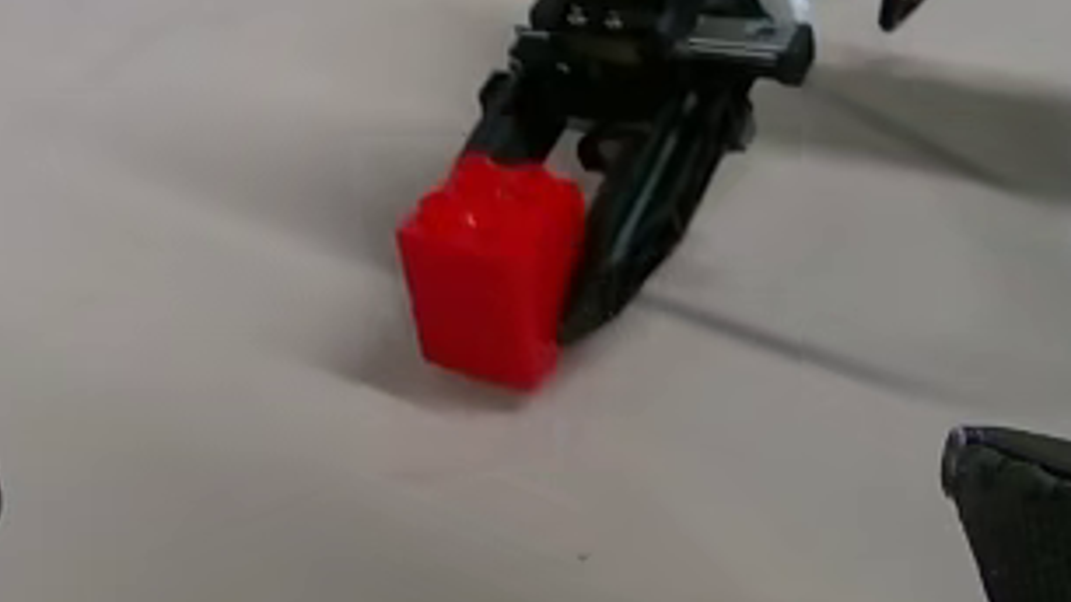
For the red cube, the width is 38 mm.
The camera sees the red cube at a depth of 293 mm.
